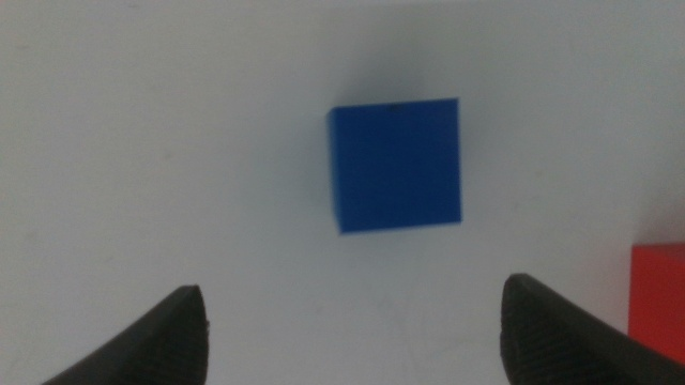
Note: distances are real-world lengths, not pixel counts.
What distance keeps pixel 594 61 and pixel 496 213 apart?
92mm

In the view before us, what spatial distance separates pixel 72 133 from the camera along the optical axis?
22.9 centimetres

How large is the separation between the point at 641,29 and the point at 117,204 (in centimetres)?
27.7

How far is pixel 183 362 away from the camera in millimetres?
103

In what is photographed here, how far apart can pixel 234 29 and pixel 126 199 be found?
0.097 m

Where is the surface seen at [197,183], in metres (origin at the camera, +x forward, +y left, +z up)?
(0.236, 0.073, 0.006)

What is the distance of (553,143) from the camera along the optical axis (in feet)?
0.816

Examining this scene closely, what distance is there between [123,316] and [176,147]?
87 mm

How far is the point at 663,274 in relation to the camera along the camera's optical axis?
0.232 meters

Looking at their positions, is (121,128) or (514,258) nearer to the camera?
(121,128)

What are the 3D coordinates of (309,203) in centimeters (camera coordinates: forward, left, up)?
(24.2, 1.9, -0.4)

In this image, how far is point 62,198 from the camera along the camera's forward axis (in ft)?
0.759

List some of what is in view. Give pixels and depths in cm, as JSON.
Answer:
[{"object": "blue cube", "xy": [395, 164], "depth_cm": 19.2}]

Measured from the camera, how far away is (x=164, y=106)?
0.761 ft

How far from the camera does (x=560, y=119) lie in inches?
9.77

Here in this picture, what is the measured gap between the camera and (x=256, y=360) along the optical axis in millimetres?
245
